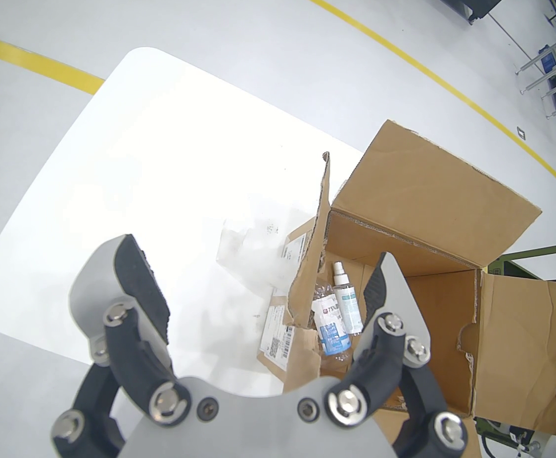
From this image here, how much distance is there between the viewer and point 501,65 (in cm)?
275.3

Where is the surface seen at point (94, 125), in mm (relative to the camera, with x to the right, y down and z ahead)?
(-332, -190, 398)

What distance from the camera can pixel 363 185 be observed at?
1.021ft

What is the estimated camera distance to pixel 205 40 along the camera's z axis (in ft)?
4.31

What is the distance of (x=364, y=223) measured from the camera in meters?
0.35

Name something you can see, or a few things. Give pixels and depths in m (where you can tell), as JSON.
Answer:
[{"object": "small white spray bottle", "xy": [346, 302], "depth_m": 0.434}, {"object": "blue label", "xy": [330, 327], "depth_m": 0.382}, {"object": "clear pouch", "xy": [249, 257]}]

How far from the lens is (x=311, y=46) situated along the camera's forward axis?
1601 mm

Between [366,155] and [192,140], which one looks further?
[192,140]

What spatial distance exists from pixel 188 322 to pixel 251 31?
1.75 metres

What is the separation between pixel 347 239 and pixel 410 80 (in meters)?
2.12

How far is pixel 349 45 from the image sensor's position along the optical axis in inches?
68.94

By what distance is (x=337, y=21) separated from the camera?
177.6 cm

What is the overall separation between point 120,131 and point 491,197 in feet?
1.97

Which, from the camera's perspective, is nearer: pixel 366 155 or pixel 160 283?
pixel 366 155

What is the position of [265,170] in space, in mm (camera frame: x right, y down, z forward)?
(-25, -122, 497)

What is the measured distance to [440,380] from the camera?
0.40m

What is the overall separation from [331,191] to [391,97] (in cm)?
165.6

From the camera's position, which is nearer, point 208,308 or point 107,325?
point 107,325
